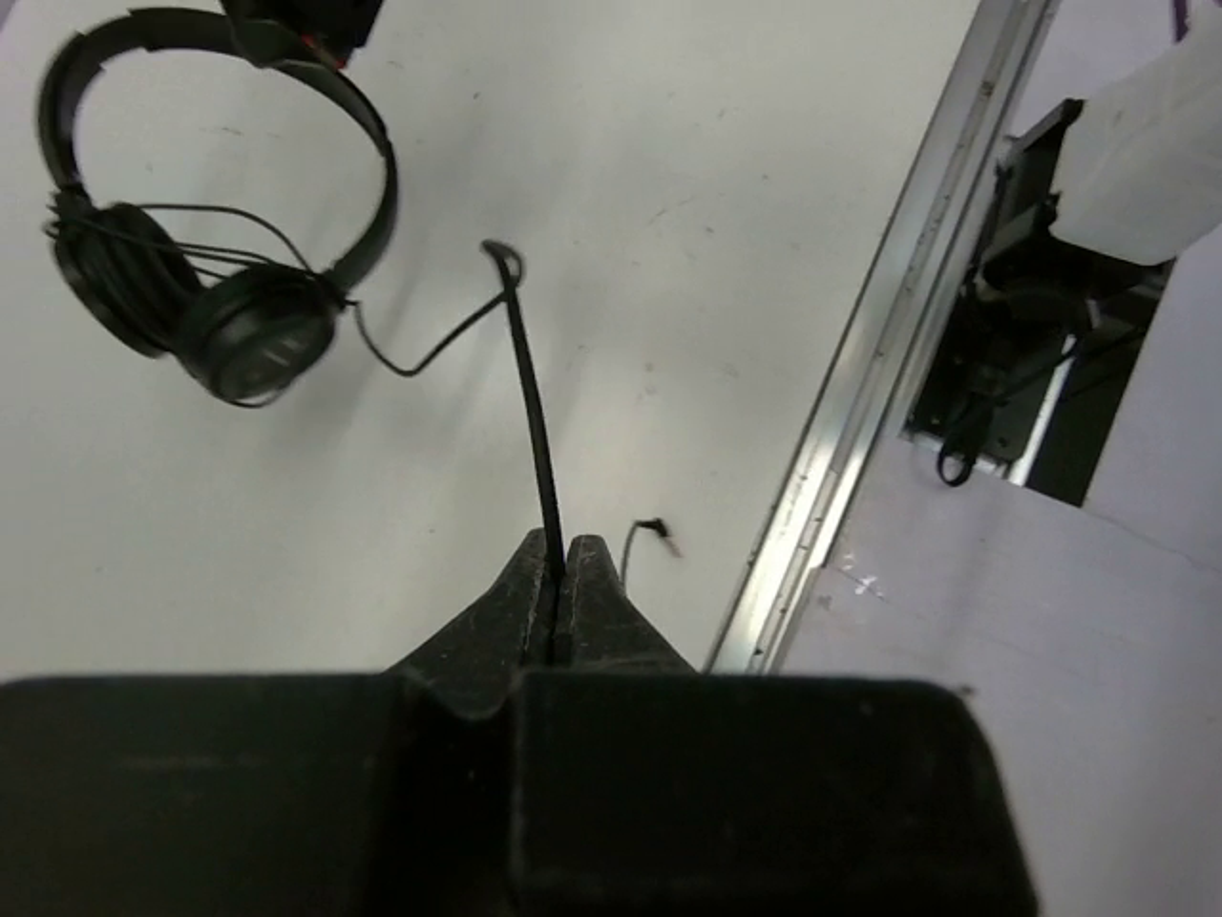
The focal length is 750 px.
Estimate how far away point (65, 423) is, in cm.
54.6
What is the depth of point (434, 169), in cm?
52.9
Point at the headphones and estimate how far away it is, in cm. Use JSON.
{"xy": [249, 333], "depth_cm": 32.8}
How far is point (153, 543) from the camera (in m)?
0.526
